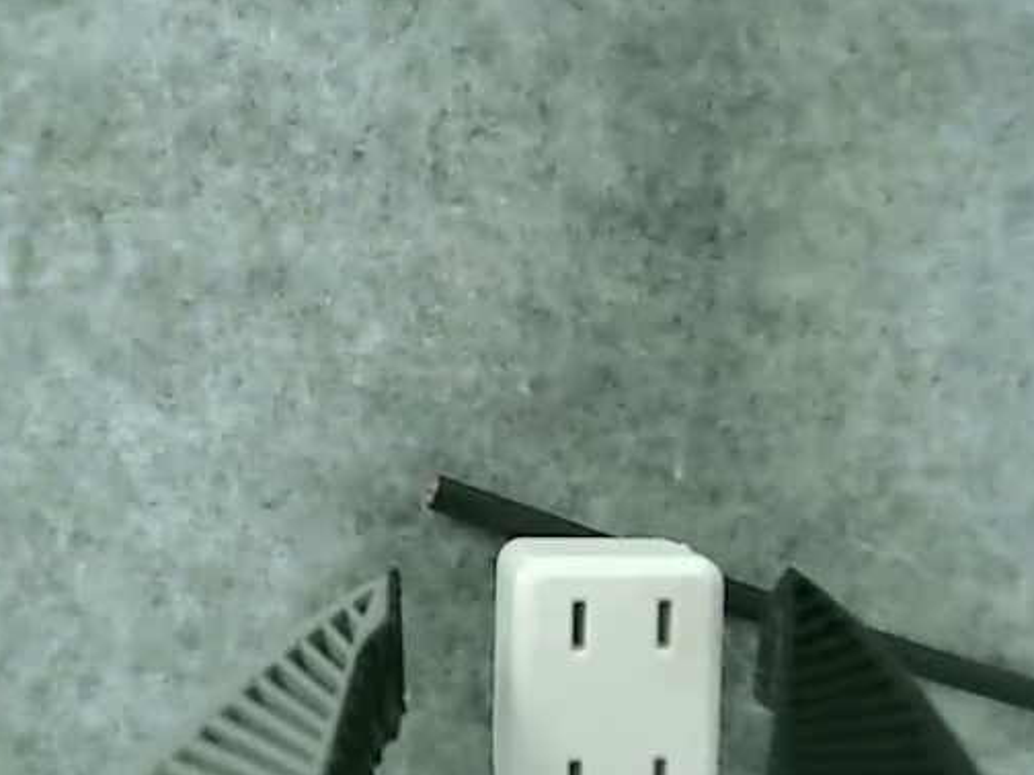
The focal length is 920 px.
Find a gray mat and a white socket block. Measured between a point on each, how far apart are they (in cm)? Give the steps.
Gray mat: pixel (154, 189), depth ~ 14.0 cm
White socket block: pixel (608, 712), depth ~ 12.6 cm
Offset across the image ~ 10.0 cm
Depth offset = 14.0 - 12.6 = 1.4 cm
Straight-line distance = sqrt(offset across the image**2 + depth offset**2) = sqrt(10.0**2 + 1.4**2) = 10.1 cm
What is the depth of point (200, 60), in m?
0.142
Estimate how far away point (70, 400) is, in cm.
13.7
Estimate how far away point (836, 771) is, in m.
0.085
